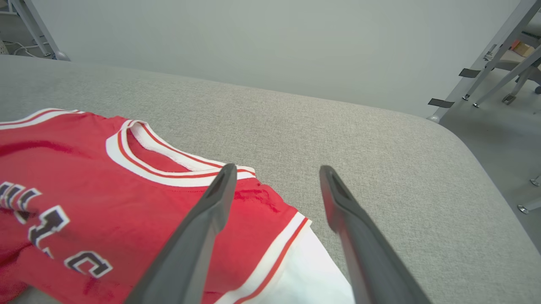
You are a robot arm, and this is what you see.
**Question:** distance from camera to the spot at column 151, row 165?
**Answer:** approximately 20.0 cm

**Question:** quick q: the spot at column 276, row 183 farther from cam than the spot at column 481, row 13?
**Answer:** no

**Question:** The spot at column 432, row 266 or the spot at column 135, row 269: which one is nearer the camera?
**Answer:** the spot at column 135, row 269

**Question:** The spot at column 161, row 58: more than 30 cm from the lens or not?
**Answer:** yes

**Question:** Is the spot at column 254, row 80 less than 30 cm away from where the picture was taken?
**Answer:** no

